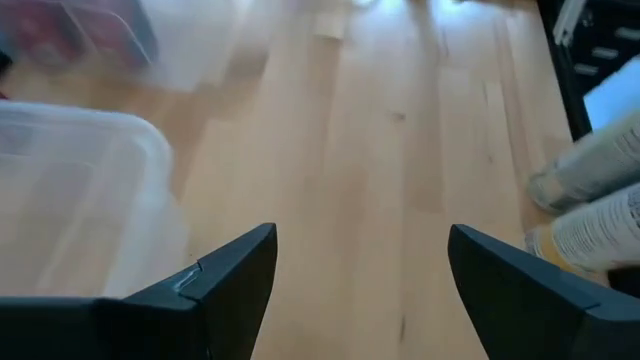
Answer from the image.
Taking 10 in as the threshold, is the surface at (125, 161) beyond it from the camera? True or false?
false
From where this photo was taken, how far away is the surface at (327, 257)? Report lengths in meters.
Estimated at 0.325 m.
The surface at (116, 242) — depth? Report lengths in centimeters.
That's 30.6 cm.
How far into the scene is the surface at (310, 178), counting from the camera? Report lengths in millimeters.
The surface at (310, 178) sits about 360 mm away.
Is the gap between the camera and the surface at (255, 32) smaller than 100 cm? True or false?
true
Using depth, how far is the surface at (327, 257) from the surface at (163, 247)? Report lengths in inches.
Around 6.3 in.
